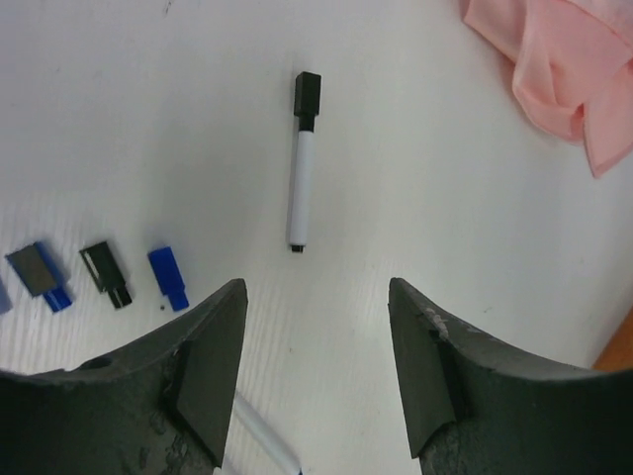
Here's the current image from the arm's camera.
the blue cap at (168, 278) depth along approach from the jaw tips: 27 mm
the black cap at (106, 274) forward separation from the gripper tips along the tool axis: 22 mm
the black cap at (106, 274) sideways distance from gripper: 99 mm left
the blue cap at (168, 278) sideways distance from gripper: 74 mm left
